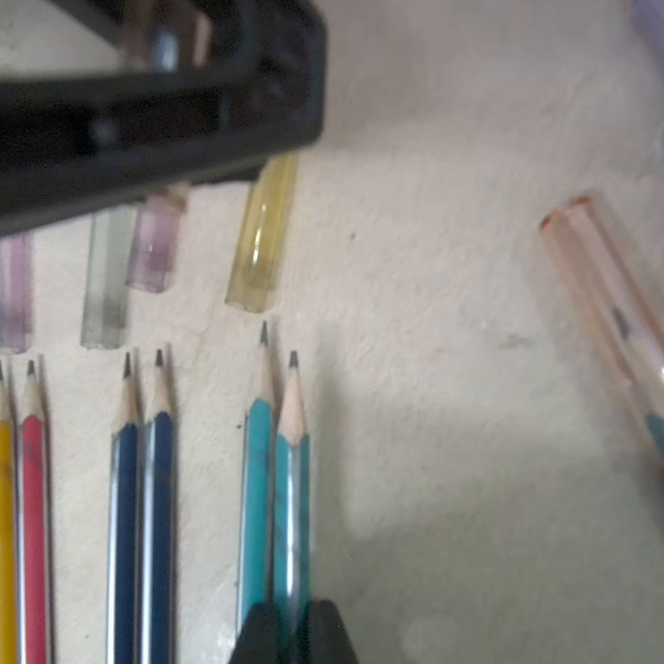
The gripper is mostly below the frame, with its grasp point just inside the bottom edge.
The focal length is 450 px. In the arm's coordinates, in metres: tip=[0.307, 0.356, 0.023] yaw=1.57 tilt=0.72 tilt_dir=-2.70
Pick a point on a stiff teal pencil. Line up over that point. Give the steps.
Stiff teal pencil: at (291, 494)
Where the gripper would land: (308, 624)
Gap right in the picture ≈ -0.002 m
Gap up in the picture ≈ 0.027 m
Picture right, in the arm's axes = (cos(yaw), sin(yaw)) = (cos(1.57), sin(1.57)) = (0.001, 1.000)
Picture up, in the arm's axes = (-sin(yaw), cos(yaw)) = (-1.000, 0.001)
Move = gap right * picture right + gap up * picture up = -0.002 * (0.001, 1.000) + 0.027 * (-1.000, 0.001) = (-0.027, -0.002) m
Target = tip + move = (0.307, 0.356) + (-0.027, -0.002) = (0.280, 0.354) m
Length of the move = sqrt((-0.027)^2 + (-0.002)^2) = 0.027 m
Already lined up (within 0.02 m)? 0.027 >= 0.02, so no
